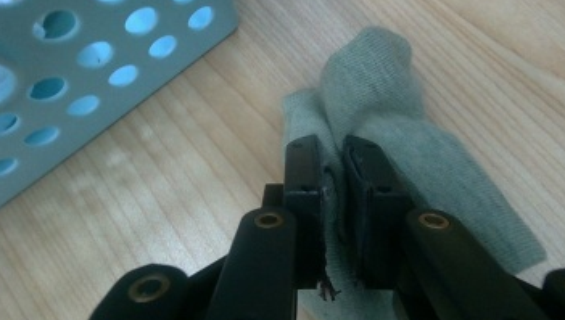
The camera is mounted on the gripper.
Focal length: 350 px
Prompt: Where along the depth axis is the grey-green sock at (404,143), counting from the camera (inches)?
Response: It's roughly 3.2 in from the lens.

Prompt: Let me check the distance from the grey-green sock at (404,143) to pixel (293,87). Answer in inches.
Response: Roughly 2.3 in.

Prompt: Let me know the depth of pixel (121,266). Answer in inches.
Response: Around 4.8 in.

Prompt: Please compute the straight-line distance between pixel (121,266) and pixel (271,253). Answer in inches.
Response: approx 3.3 in

